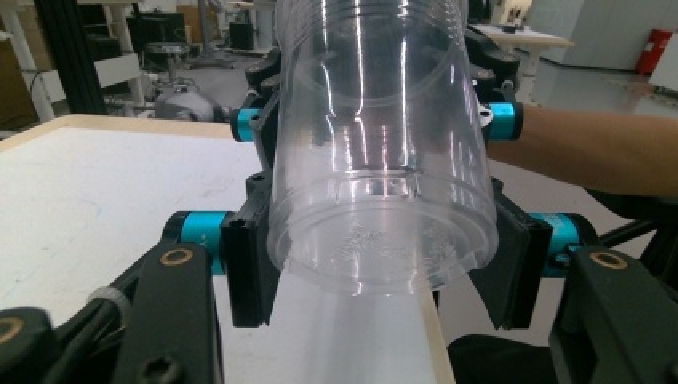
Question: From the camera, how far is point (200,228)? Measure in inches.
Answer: 3.4 inches

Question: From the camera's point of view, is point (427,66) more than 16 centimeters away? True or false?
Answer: false

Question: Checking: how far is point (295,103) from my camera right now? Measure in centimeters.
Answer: 9.0 centimeters

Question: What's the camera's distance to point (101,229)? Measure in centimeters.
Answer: 31.9 centimeters

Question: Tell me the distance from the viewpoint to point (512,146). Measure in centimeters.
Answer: 30.1 centimeters

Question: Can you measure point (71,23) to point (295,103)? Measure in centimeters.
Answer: 139.9 centimeters

